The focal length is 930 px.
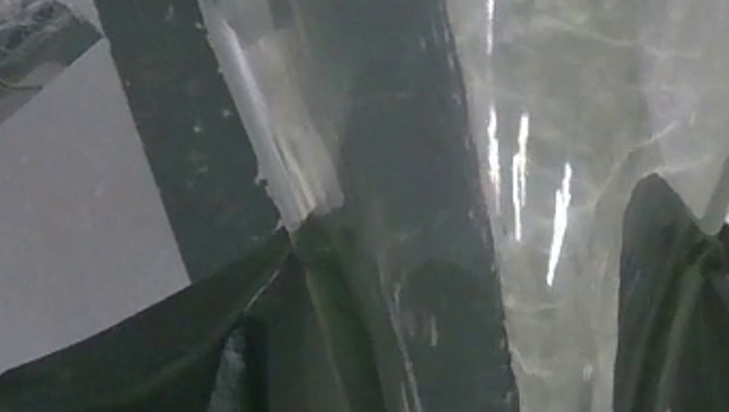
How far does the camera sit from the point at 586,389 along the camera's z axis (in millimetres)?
135

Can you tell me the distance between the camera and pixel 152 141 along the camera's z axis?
408mm

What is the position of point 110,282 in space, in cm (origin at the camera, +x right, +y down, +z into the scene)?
(-10.7, 3.1, 43.9)

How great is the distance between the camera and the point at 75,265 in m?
0.442

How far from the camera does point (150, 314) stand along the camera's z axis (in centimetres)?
9.8

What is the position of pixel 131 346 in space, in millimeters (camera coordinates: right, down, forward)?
(-20, 12, 90)

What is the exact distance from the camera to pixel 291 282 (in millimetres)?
105

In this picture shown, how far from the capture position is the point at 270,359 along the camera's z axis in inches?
3.70

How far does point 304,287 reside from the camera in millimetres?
107

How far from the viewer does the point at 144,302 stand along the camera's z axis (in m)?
0.436

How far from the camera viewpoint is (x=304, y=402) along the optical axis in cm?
10.8
